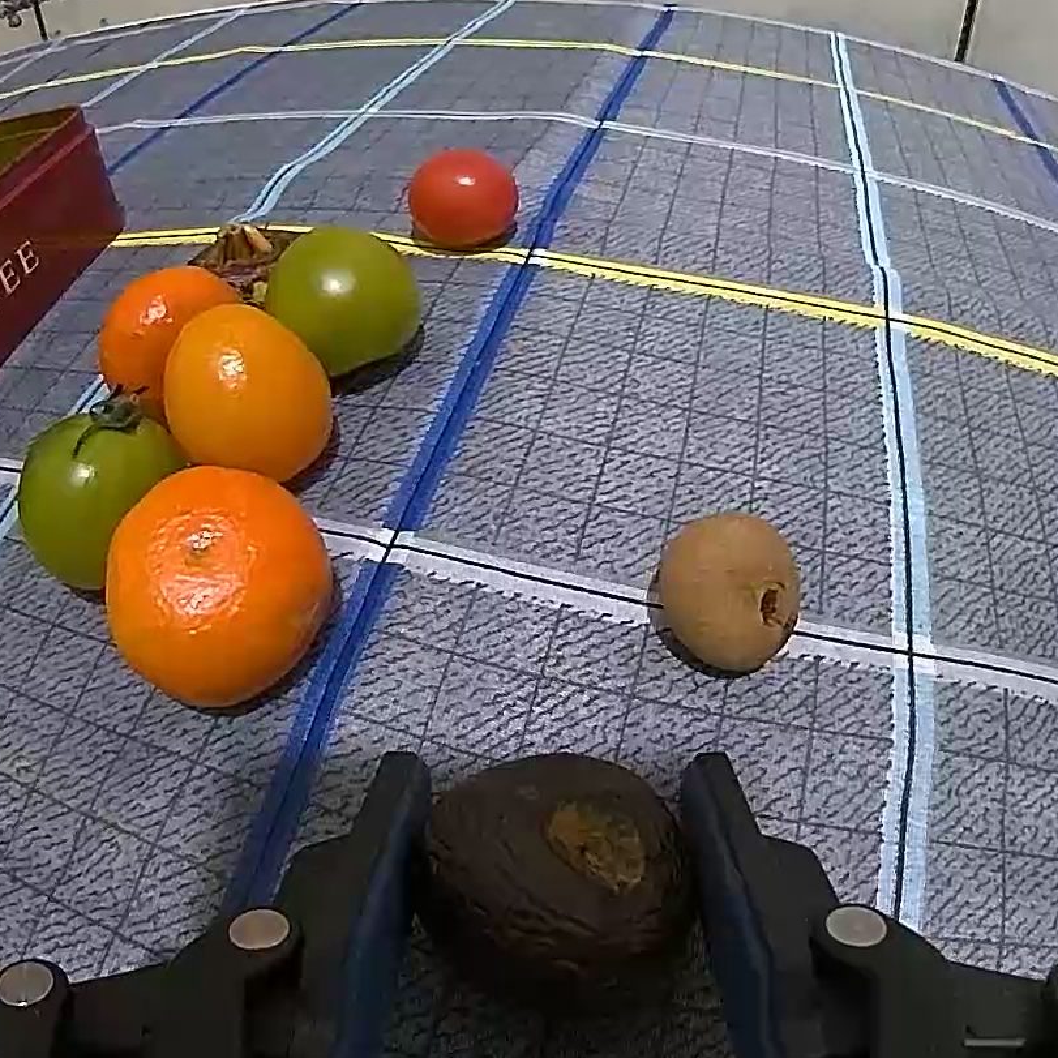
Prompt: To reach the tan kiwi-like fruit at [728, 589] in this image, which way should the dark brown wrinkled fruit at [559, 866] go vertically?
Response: Up.

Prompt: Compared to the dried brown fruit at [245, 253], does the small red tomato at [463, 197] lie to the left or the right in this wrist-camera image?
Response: Right.

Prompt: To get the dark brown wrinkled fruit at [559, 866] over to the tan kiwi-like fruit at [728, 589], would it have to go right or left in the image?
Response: Right.

